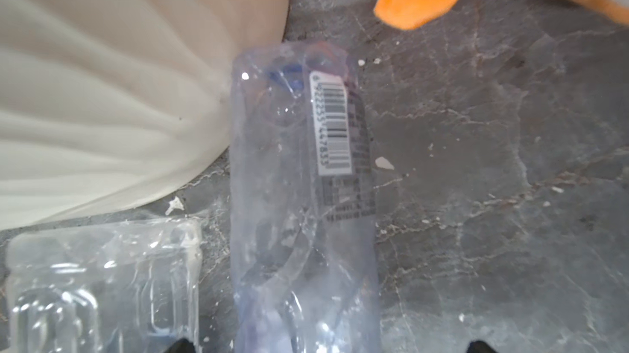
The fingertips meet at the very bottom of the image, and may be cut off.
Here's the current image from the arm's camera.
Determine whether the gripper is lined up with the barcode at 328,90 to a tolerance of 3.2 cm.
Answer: Nope
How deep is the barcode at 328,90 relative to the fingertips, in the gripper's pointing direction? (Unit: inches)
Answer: 1.3
